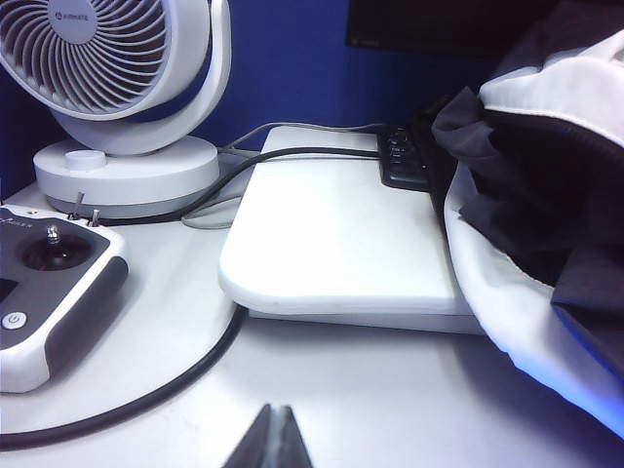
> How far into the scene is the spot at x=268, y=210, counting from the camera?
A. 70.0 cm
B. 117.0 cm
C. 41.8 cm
C
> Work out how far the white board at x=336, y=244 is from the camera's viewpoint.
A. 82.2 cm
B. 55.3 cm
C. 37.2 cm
C
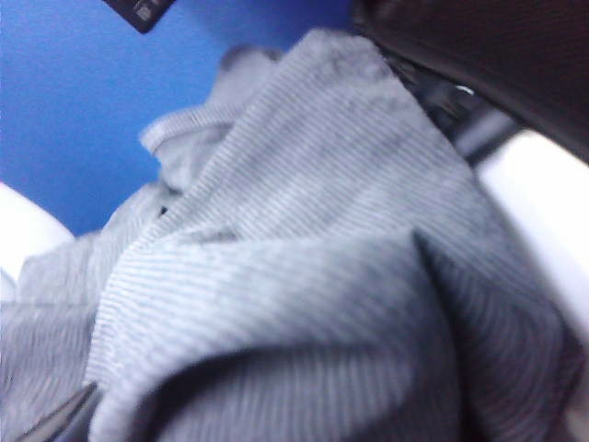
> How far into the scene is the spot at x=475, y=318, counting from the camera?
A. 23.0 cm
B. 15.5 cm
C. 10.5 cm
C
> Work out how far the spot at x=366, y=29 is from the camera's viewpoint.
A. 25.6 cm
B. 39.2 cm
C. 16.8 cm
A
